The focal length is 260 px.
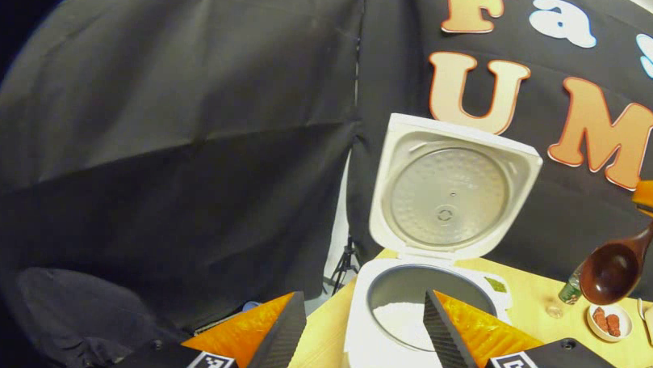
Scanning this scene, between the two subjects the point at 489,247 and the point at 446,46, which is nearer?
the point at 489,247

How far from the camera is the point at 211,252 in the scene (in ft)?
2.201

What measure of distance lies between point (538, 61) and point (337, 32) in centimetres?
71.7

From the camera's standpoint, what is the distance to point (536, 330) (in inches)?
13.81

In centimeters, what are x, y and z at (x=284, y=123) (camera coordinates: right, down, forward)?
(-13.0, -20.7, 75.6)

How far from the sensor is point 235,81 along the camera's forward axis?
0.554 metres

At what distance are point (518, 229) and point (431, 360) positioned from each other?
70.4cm

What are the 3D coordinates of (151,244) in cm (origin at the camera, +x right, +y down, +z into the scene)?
(-42.0, 15.2, 49.2)

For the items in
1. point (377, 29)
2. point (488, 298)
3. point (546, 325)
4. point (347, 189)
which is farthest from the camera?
point (347, 189)

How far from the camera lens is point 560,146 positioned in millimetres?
540

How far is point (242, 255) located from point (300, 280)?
0.551 meters

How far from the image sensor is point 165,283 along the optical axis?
56.0cm

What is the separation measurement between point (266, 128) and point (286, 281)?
0.811m

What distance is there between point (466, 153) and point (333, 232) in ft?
3.649

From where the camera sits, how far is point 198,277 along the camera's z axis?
657 mm

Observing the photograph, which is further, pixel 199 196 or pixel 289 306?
pixel 199 196

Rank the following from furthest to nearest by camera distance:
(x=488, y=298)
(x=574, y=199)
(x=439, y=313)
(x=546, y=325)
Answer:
(x=574, y=199) > (x=546, y=325) > (x=488, y=298) > (x=439, y=313)

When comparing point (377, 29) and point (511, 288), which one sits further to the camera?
point (377, 29)

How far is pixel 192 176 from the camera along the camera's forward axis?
543 mm

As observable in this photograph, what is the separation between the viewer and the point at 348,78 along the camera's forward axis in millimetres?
961

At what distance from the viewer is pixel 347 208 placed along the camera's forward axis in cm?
125.1

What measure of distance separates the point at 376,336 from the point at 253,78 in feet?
2.186

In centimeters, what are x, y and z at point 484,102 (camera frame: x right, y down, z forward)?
(51.3, -31.8, 70.1)
